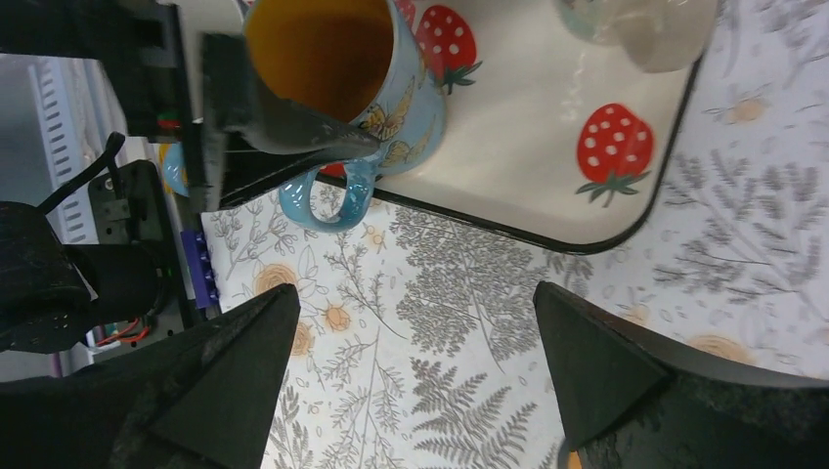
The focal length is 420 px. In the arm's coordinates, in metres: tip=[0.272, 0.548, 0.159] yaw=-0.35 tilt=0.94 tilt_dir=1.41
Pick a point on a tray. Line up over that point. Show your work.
Tray: at (546, 147)
Going straight down, the gripper lands at: (472, 274)
Error right in the image ≈ 0.051 m
Error up in the image ≈ 0.085 m
Image right, in the arm's axes = (cos(yaw), sin(yaw)) = (cos(-0.35), sin(-0.35)) = (0.939, -0.343)
Image up, in the arm's axes = (-sin(yaw), cos(yaw)) = (0.343, 0.939)
Move = error right · image right + error up · image up = 0.051 · (0.939, -0.343) + 0.085 · (0.343, 0.939) = (0.077, 0.062) m
New position = tip + move = (0.272, 0.548) + (0.077, 0.062) = (0.349, 0.610) m
Length of the move = √(0.077² + 0.062²) = 0.099 m
Lined up before moving (within 0.02 m)? 0.099 ≥ 0.02, so no
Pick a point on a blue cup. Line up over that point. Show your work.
Blue cup: at (406, 98)
Going straight down, the gripper lands at: (472, 274)
Error right in the image ≈ -0.019 m
Error up in the image ≈ 0.091 m
Image right, in the arm's axes = (cos(yaw), sin(yaw)) = (cos(-0.35), sin(-0.35)) = (0.939, -0.343)
Image up, in the arm's axes = (-sin(yaw), cos(yaw)) = (0.343, 0.939)
Move = error right · image right + error up · image up = -0.019 · (0.939, -0.343) + 0.091 · (0.343, 0.939) = (0.013, 0.092) m
New position = tip + move = (0.272, 0.548) + (0.013, 0.092) = (0.285, 0.640) m
Length of the move = √(0.013² + 0.092²) = 0.093 m
Lined up before moving (within 0.02 m)? 0.093 ≥ 0.02, so no
